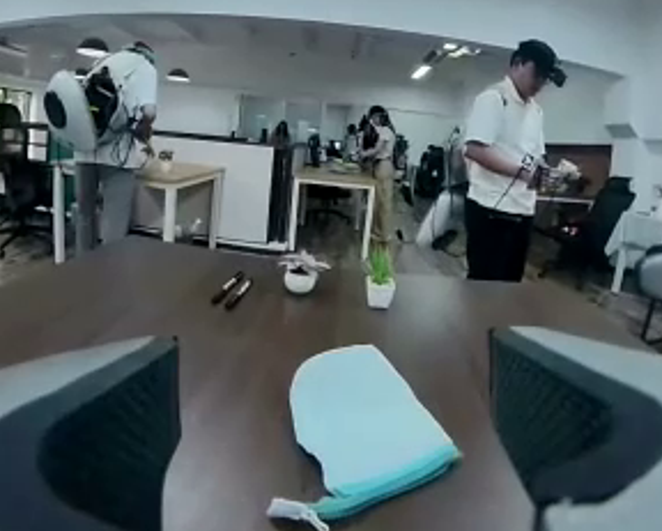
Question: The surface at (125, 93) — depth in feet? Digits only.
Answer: 4.8

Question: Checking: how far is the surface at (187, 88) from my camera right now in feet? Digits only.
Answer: 14.8

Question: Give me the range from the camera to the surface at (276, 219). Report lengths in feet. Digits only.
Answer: 9.8

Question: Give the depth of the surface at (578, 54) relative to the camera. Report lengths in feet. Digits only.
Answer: 7.5

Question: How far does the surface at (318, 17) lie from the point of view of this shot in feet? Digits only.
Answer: 7.5

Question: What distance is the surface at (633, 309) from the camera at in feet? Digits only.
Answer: 7.6

